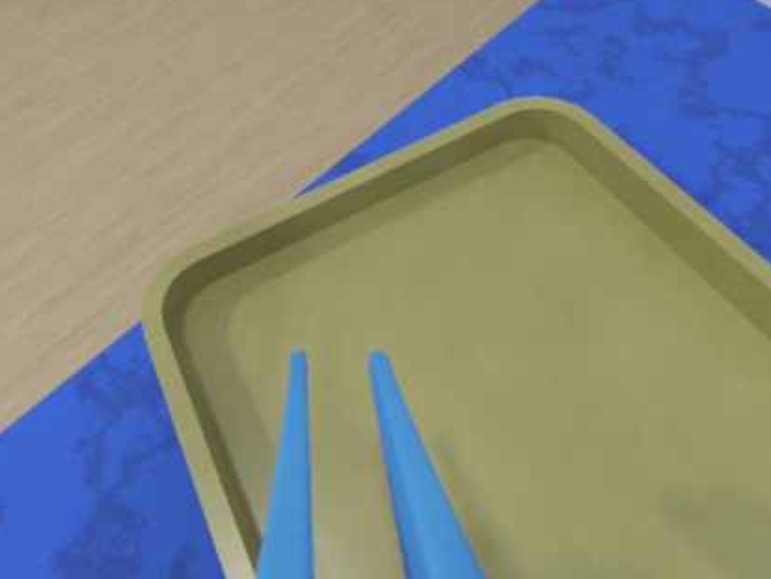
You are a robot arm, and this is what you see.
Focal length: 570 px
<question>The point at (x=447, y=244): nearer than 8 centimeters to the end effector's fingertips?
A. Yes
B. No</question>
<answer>B</answer>
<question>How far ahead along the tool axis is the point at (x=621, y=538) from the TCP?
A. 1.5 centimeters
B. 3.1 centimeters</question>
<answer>A</answer>
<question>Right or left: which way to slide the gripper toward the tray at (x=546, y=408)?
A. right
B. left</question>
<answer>A</answer>
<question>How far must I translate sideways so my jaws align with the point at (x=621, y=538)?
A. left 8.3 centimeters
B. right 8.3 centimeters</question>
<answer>B</answer>
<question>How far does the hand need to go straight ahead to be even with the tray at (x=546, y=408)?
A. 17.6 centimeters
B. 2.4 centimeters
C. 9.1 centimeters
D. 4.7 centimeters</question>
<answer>D</answer>
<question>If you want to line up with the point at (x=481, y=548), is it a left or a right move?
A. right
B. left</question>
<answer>A</answer>
